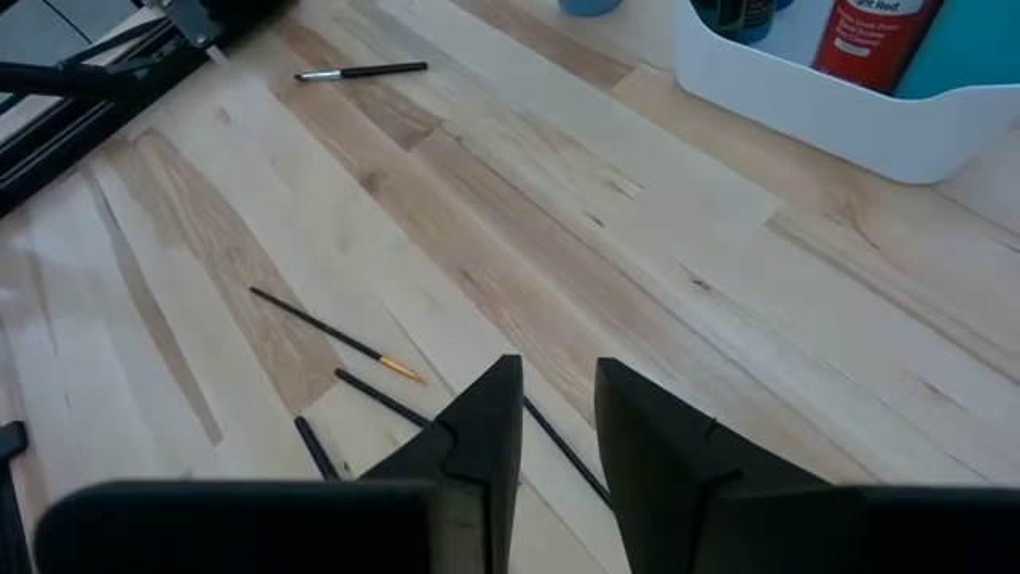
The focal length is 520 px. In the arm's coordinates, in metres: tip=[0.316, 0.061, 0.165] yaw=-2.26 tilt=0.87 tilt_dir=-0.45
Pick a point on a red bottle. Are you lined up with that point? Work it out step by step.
Red bottle: at (877, 29)
Going straight down, the gripper lands at: (629, 481)
Gap right in the picture ≈ 0.151 m
Gap up in the picture ≈ 0.205 m
Picture right, in the arm's axes = (cos(yaw), sin(yaw)) = (cos(-2.26), sin(-2.26)) = (-0.636, -0.772)
Picture up, in the arm's axes = (-sin(yaw), cos(yaw)) = (0.772, -0.636)
Move = gap right × picture right + gap up × picture up = 0.151 × (-0.636, -0.772) + 0.205 × (0.772, -0.636) = (0.062, -0.247) m
Target = tip + move = (0.316, 0.061) + (0.062, -0.247) = (0.378, -0.186) m
Length of the move = √(0.062² + (-0.247)²) = 0.255 m
Lined up (within 0.02 m)? 0.255 ≥ 0.02, so no
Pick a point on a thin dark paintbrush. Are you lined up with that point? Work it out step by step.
Thin dark paintbrush: at (292, 310)
Going straight down, the gripper lands at: (629, 481)
Gap right in the picture ≈ -0.220 m
Gap up in the picture ≈ 0.121 m
Picture right, in the arm's axes = (cos(yaw), sin(yaw)) = (cos(-2.26), sin(-2.26)) = (-0.636, -0.772)
Picture up, in the arm's axes = (-sin(yaw), cos(yaw)) = (0.772, -0.636)
Move = gap right × picture right + gap up × picture up = -0.220 × (-0.636, -0.772) + 0.121 × (0.772, -0.636) = (0.233, 0.093) m
Target = tip + move = (0.316, 0.061) + (0.233, 0.093) = (0.549, 0.154) m
Length of the move = √(0.233² + 0.093²) = 0.251 m
Lined up (within 0.02 m)? 0.251 ≥ 0.02, so no
